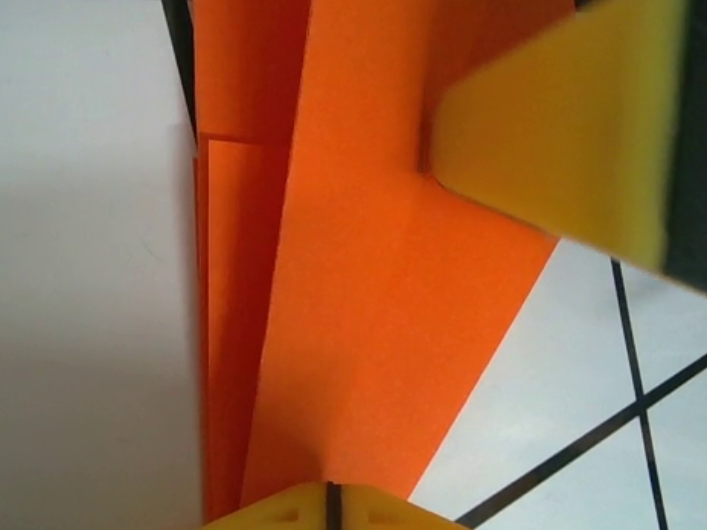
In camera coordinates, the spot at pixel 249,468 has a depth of 8.5 cm.
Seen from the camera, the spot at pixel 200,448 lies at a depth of 8.5 cm.
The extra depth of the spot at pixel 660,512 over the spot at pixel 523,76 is 7.1 cm.
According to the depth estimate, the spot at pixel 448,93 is 9.7 cm from the camera.
